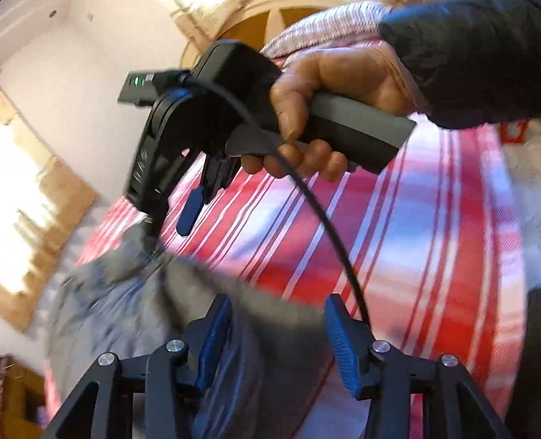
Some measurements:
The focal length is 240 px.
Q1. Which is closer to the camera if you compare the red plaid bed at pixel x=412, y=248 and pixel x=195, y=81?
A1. pixel x=195, y=81

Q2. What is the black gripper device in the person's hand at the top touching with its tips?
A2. Grey cloth

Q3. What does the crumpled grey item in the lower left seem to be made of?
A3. It seems to be made of soft fabric.

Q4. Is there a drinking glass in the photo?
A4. No, there is no drinking glass in view.

